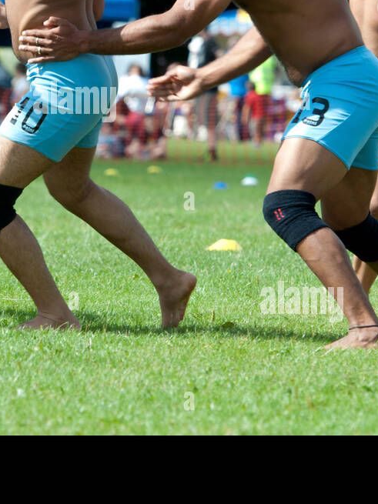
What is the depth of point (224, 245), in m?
16.578
